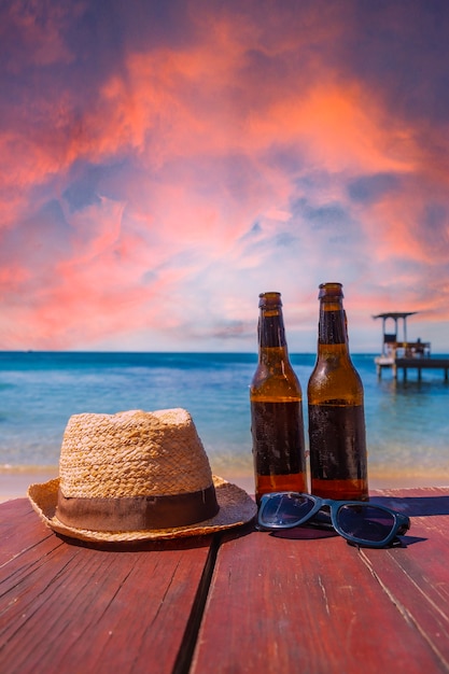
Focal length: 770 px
Please tell me the depth of the hat brim as seen from the camera. (Unit: centimetres) Leave out the unit.
=> 81.4
Please tell me the depth of the sunglasses as seen from the camera. (Unit: centimetres) Leave out the unit.
=> 78.7
Please tell me the depth of the black sunglasses lens at <365, 522> as seen from the camera. (Unit: centimetres) Leave out the unit.
=> 77.9
